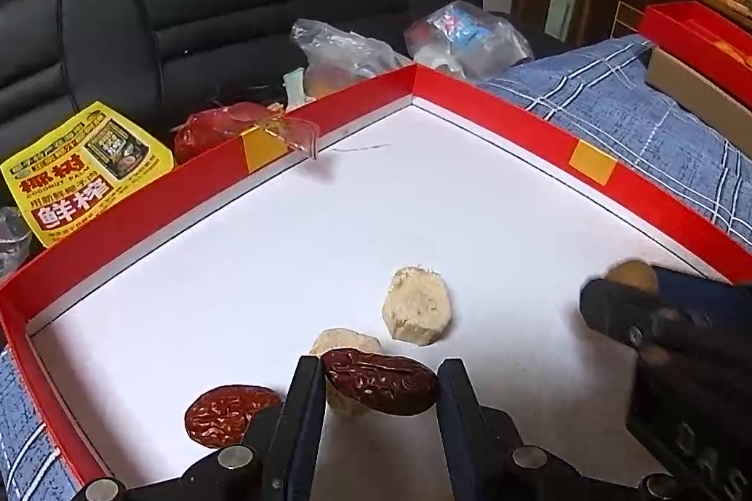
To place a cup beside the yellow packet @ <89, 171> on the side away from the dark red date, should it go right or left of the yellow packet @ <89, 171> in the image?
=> Left
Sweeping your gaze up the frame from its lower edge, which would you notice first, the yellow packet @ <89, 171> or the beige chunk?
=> The beige chunk
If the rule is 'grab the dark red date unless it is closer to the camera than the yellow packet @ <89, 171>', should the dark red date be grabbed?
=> No
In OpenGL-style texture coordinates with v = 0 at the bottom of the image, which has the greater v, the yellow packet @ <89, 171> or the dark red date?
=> The yellow packet
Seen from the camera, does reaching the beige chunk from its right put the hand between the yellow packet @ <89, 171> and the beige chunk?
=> No
